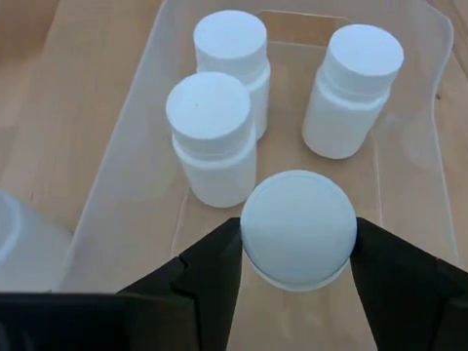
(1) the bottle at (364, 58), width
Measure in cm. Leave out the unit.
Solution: 3.8
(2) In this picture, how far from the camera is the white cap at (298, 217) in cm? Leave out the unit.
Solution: 9.3
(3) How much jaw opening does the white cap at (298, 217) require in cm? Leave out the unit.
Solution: 3.4
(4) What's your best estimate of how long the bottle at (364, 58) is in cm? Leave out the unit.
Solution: 7.8
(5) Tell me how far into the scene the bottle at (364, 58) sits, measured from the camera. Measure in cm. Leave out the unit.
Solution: 14.9
